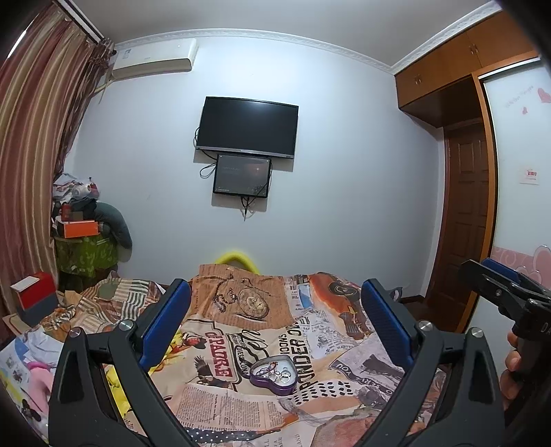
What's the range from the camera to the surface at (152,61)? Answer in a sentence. The surface at (152,61) sits 1.18 m from the camera.
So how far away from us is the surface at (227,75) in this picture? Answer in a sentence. Along the camera's viewing axis, the surface at (227,75) is 1.44 m out.
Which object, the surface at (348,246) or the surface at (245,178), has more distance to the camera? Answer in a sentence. Given the surface at (348,246) and the surface at (245,178), the farther one from the lens is the surface at (348,246).
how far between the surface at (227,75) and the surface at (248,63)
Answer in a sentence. The vector from the surface at (227,75) to the surface at (248,63) has a length of 0.22 m.
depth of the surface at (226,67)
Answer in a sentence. In camera coordinates, the surface at (226,67) has a depth of 1.43 m.
